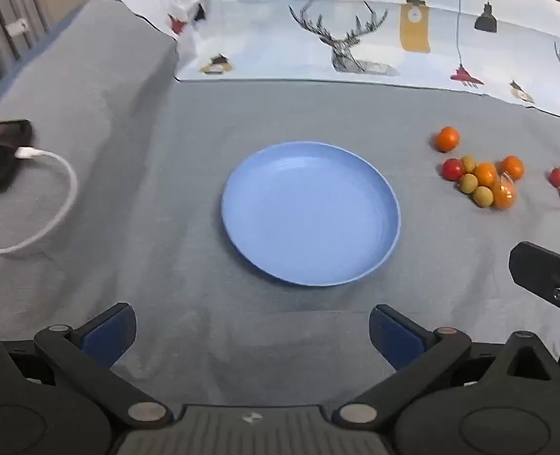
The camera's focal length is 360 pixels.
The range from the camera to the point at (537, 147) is 19.7 in.
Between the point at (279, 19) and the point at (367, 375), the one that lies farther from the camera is the point at (279, 19).
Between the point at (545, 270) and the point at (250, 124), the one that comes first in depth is the point at (545, 270).
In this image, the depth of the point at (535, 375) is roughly 2.8 in.
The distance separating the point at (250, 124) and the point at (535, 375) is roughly 19.1 in.
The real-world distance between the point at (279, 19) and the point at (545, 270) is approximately 25.5 in.
